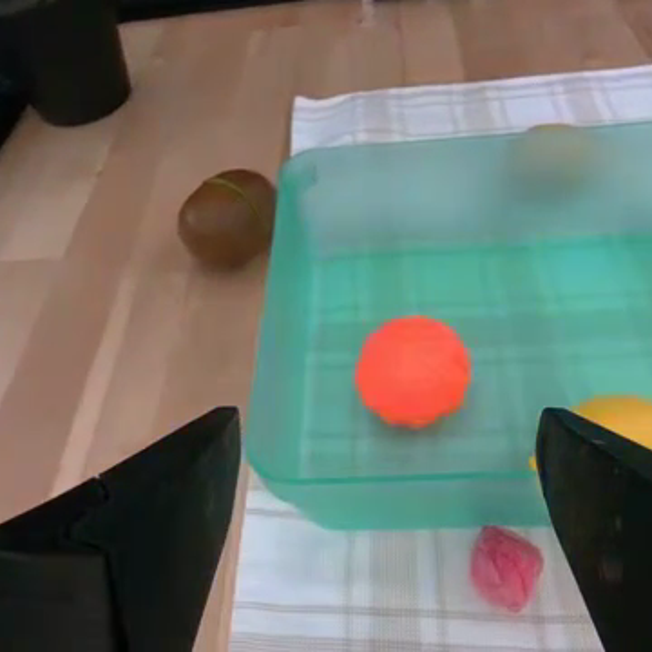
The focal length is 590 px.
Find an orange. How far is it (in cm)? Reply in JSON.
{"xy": [412, 379], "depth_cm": 25.5}
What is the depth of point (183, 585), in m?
0.079
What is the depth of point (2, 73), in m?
0.467
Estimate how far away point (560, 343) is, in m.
0.296
